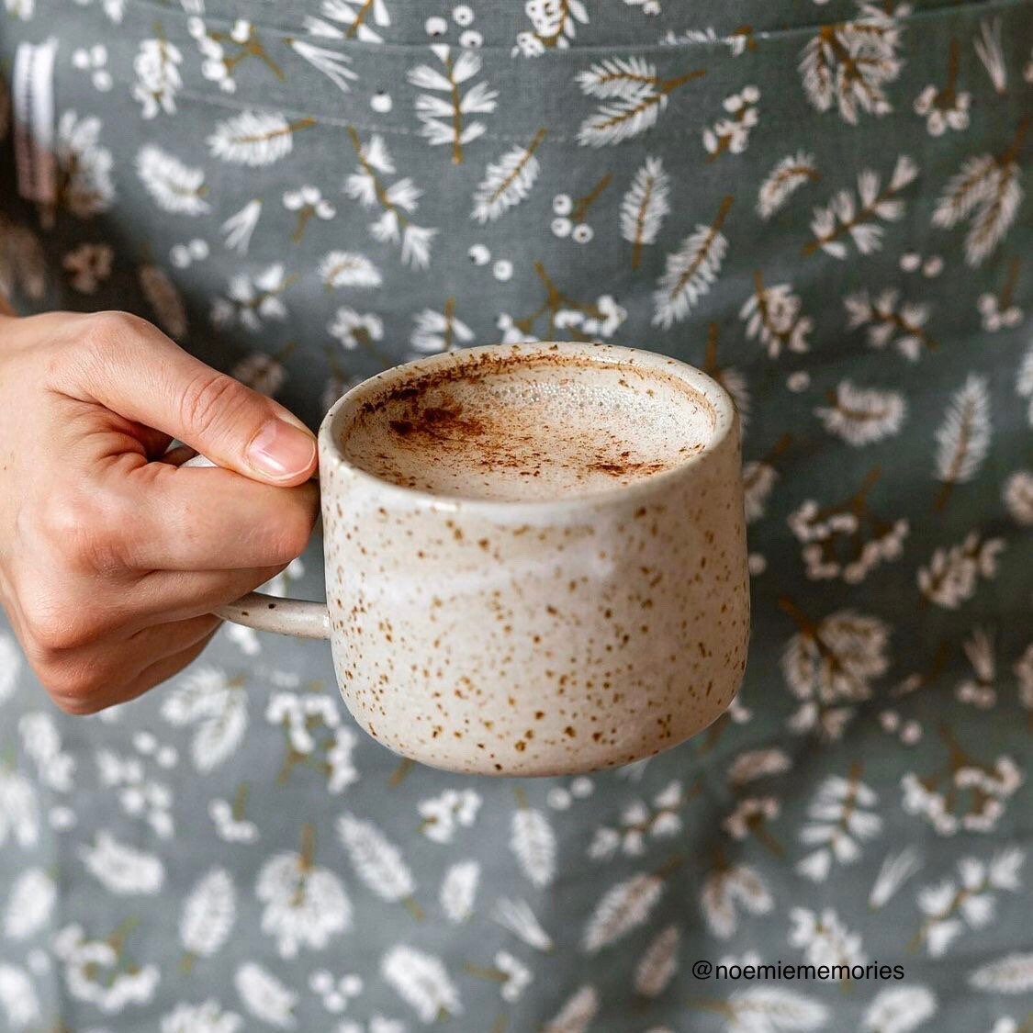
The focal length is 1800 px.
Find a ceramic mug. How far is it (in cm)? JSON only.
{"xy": [532, 595], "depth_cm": 34.2}
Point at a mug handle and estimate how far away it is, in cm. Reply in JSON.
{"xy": [274, 606], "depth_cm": 39.5}
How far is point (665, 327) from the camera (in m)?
0.47
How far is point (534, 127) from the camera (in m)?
0.44
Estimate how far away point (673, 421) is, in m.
0.39
